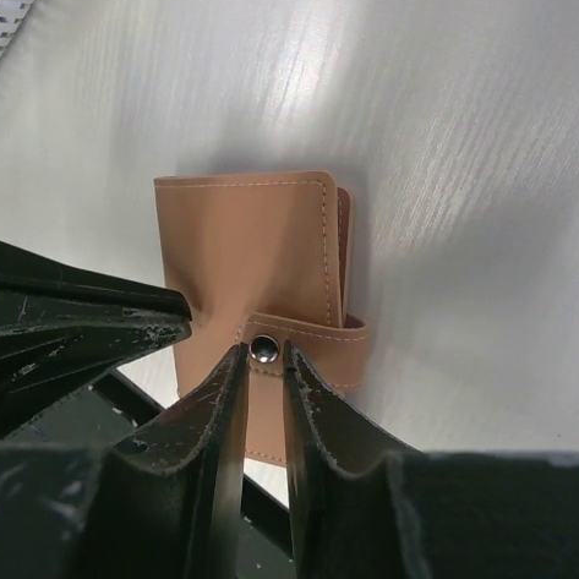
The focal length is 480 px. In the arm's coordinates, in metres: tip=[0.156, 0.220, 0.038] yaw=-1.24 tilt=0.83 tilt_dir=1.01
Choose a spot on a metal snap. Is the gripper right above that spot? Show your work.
Metal snap: pixel (263, 349)
Spot straight below the gripper: (281, 345)
Gap right in the image ≈ -0.006 m
Gap up in the image ≈ -0.003 m
Image right, in the arm's axes = (cos(yaw), sin(yaw)) = (cos(-1.24), sin(-1.24)) = (0.325, -0.946)
Image up, in the arm's axes = (-sin(yaw), cos(yaw)) = (0.946, 0.325)
Move = gap right × image right + gap up × image up = -0.006 × (0.325, -0.946) + (-0.003) × (0.946, 0.325) = (-0.005, 0.005) m
New position = tip + move = (0.156, 0.220) + (-0.005, 0.005) = (0.151, 0.225) m
Distance to move = √((-0.005)² + 0.005²) = 0.007 m
Lined up (within 0.02 m)? 0.007 < 0.02, so yes
